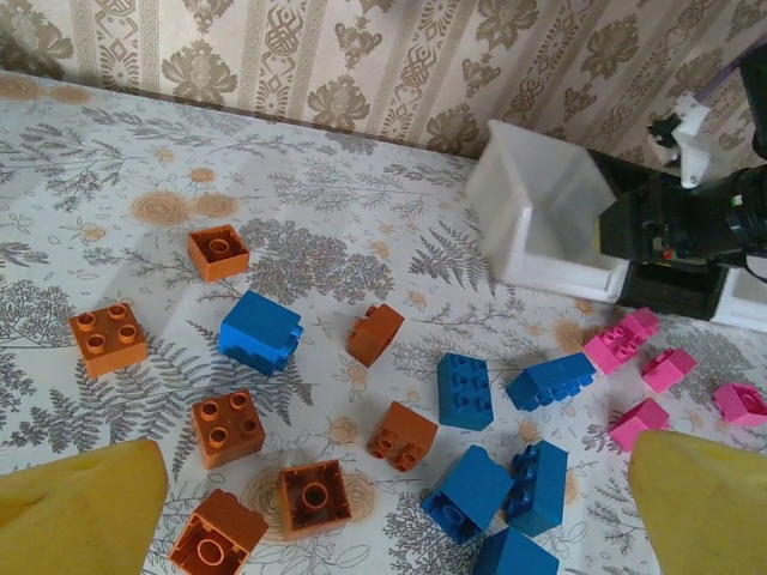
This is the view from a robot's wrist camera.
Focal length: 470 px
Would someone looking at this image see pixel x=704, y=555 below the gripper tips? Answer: Yes.
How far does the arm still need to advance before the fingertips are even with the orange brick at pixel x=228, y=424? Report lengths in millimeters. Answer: 123mm forward.
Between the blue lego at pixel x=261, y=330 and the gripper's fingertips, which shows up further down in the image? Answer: In the image, the gripper's fingertips appear further down.
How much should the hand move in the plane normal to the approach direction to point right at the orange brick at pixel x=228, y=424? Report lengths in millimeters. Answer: Move 88mm to the left and 103mm down.
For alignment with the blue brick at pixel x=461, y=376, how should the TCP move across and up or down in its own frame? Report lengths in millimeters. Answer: The gripper should go 49mm to the right and 124mm down.
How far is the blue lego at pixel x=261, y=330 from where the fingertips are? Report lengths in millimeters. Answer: About 206mm straight-line.
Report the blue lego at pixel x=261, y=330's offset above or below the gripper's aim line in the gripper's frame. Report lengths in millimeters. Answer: The gripper's vertical error to the blue lego at pixel x=261, y=330, expressed in its own frame, is 75mm down.
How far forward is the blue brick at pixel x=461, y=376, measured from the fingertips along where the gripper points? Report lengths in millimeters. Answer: Around 194mm to go.
